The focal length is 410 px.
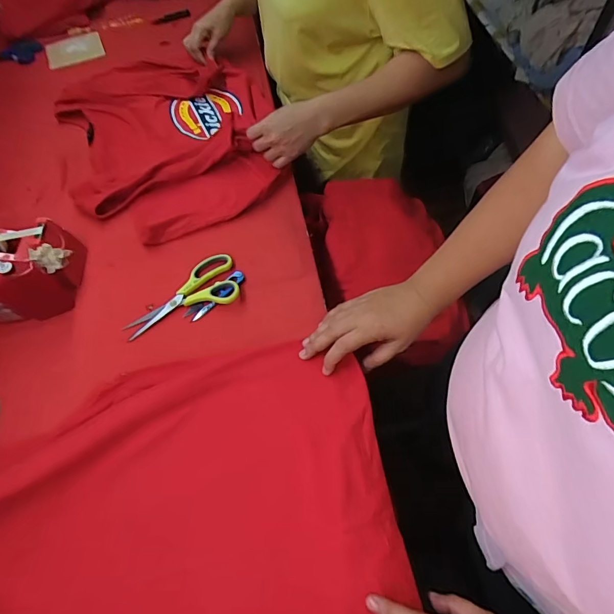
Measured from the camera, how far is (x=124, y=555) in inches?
17.83

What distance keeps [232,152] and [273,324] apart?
0.346m

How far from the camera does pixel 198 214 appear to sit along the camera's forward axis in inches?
26.68

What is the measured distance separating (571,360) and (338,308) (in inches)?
14.10

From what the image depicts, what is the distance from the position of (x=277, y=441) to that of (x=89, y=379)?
0.881 feet

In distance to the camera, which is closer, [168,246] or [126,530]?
[126,530]

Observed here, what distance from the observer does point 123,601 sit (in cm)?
43.4

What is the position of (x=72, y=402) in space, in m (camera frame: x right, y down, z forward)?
(-0.301, 0.122, 0.525)

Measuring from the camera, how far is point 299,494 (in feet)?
1.516

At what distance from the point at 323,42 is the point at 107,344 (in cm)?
57.3

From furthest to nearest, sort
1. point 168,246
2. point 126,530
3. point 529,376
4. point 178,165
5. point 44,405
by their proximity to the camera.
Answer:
point 178,165
point 168,246
point 44,405
point 126,530
point 529,376

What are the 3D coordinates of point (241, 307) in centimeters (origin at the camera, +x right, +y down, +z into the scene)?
(-9.6, 0.0, 60.4)

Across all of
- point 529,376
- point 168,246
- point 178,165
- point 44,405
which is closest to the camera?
point 529,376

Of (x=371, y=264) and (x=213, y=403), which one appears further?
(x=371, y=264)

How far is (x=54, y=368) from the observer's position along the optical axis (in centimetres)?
55.2

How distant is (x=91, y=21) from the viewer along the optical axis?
98.1cm

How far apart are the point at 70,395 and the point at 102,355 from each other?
6.5 cm

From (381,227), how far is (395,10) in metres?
0.317

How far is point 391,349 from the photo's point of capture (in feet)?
1.727

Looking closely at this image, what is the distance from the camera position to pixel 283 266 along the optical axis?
63.6 centimetres

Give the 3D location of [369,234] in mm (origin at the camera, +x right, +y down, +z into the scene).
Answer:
(113, -131, 737)

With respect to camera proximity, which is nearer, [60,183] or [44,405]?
[44,405]

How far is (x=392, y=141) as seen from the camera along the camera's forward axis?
844 millimetres
